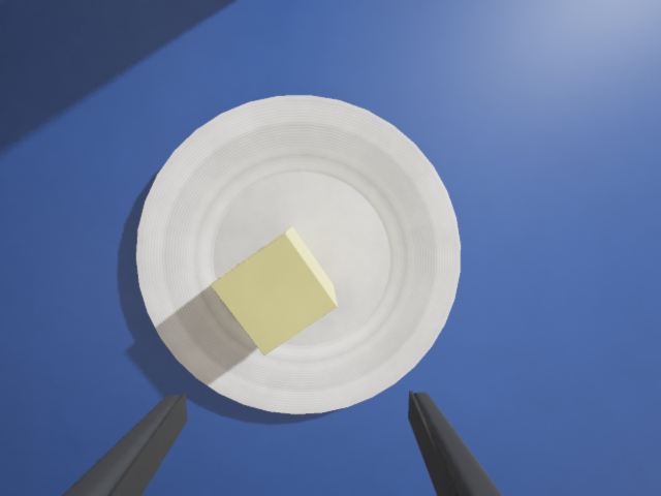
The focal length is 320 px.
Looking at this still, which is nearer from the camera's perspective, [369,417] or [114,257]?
[114,257]

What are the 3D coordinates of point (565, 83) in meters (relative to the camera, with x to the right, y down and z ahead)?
(0.182, -0.127, 0.249)

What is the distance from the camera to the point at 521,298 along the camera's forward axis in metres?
0.27

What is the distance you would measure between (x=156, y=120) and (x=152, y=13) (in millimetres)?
73

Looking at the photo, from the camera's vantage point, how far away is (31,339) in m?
0.26

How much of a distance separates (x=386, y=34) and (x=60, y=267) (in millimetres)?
307

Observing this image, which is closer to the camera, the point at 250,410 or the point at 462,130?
the point at 462,130

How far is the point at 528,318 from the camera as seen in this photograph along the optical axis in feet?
0.90

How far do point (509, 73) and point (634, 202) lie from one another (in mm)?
148

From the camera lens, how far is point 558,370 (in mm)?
282

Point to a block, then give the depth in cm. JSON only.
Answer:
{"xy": [277, 291], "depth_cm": 20.0}

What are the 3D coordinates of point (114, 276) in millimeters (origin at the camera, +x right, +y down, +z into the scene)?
(-171, 22, 255)

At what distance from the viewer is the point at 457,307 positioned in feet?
0.89

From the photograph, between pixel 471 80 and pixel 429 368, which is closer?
pixel 471 80

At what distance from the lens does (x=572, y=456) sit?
294 mm

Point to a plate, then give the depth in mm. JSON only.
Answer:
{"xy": [341, 218], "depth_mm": 252}

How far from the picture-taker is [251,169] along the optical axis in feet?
0.79

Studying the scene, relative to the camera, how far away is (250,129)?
23.1 cm

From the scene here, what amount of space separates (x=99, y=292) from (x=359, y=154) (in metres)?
0.23
